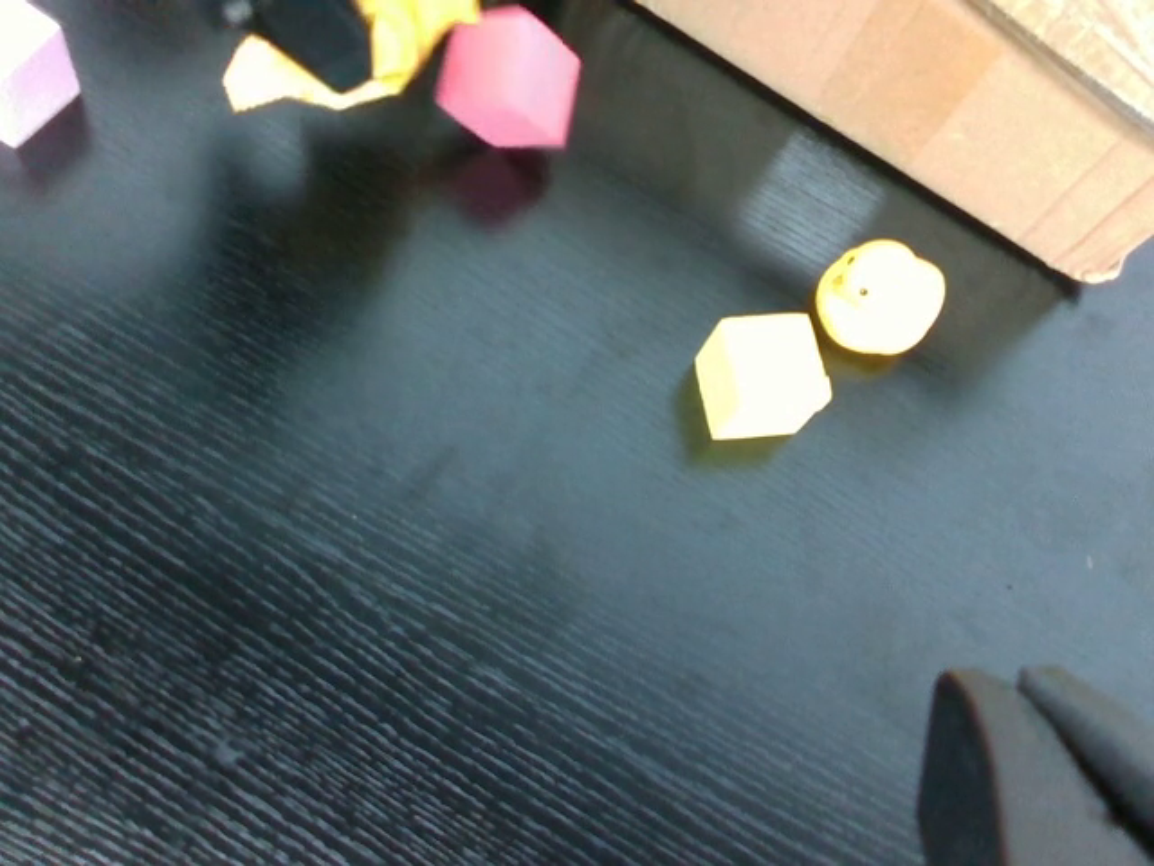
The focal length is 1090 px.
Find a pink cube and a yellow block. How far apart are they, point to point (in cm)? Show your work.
Pink cube: pixel (507, 85), depth ≈ 42.6 cm
Yellow block: pixel (763, 379), depth ≈ 40.5 cm
Offset in the image plane ≈ 15.0 cm
Depth offset = 42.6 - 40.5 = 2.1 cm
Distance = √(offset in the image plane² + depth offset²) = √(15.0² + 2.1²) = 15.1 cm
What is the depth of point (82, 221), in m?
0.41
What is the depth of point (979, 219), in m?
0.50
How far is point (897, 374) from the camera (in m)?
0.47
